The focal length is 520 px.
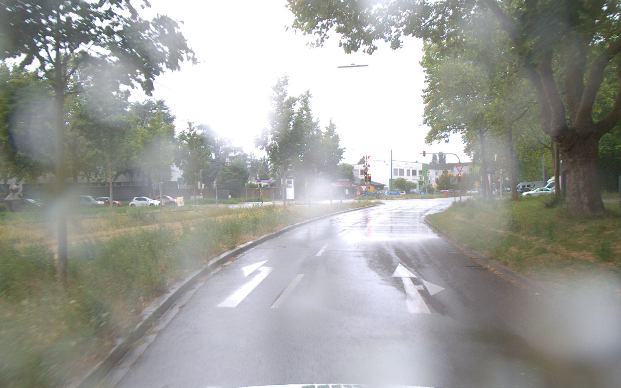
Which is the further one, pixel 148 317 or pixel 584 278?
pixel 584 278

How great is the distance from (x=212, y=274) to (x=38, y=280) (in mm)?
3616

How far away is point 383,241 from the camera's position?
16.6 meters

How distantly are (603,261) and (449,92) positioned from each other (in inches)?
1023

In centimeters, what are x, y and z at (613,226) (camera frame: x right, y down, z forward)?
(730, 84, 1279)

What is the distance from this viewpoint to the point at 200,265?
10.0m

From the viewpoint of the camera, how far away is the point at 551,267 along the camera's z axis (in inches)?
374

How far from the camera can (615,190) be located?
39.4 m

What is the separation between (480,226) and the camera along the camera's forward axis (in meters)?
18.5

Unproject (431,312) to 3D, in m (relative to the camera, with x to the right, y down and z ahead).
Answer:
(1.53, 1.54, 6.93)

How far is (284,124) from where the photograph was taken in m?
25.9

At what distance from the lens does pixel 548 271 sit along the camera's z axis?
9282mm

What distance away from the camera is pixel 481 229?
17.8 metres

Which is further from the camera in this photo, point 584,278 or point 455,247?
point 455,247

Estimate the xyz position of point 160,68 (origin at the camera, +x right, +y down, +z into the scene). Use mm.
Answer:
(-2030, -1533, 6856)

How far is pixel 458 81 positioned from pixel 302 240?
18.9 meters

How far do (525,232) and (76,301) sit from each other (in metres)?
12.5

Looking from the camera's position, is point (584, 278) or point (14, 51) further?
point (584, 278)

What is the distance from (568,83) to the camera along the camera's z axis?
1534cm

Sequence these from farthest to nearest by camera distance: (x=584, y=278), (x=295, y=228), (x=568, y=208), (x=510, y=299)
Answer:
(x=295, y=228) > (x=568, y=208) > (x=584, y=278) > (x=510, y=299)

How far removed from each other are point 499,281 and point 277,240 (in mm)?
8691

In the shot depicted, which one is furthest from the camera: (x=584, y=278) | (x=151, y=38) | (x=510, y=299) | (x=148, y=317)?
(x=584, y=278)

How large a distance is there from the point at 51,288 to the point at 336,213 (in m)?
29.8
